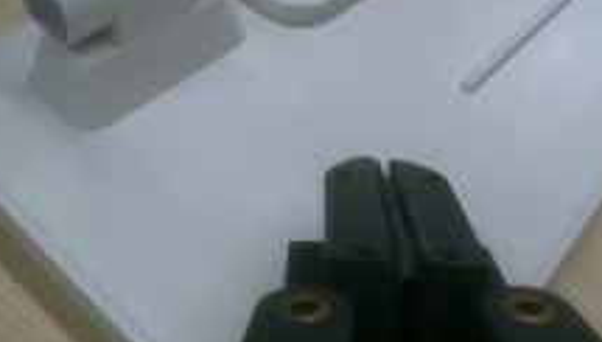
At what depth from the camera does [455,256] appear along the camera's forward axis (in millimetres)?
74

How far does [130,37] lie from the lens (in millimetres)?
121

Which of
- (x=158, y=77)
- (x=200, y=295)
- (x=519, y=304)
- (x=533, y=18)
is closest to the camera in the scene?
(x=519, y=304)

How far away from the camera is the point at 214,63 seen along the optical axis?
13.9 cm

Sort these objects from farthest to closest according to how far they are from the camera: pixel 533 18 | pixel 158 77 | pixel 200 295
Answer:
1. pixel 533 18
2. pixel 158 77
3. pixel 200 295

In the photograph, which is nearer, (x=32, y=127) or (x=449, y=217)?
(x=449, y=217)

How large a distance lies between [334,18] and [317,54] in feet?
0.05

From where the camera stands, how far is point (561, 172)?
13.1 cm

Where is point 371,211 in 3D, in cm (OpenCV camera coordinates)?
(1.0, 0.6, 8.4)

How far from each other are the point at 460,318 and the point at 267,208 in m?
0.05

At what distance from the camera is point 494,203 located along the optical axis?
12.4cm

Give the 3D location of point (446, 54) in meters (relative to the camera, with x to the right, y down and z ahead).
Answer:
(0.036, -0.029, 0.149)

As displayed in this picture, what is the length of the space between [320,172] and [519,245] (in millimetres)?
42

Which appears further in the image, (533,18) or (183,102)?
(533,18)

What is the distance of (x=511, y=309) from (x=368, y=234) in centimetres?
2.0

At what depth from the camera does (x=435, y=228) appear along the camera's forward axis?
0.261 feet

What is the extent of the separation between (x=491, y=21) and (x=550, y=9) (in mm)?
19

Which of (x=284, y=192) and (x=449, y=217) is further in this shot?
(x=284, y=192)

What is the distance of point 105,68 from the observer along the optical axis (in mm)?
120

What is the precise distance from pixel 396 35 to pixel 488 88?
2.6 centimetres

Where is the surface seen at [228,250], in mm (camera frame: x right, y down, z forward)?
(-13, 15, 112)

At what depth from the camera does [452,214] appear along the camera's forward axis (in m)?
0.08

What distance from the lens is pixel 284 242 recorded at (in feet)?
0.37
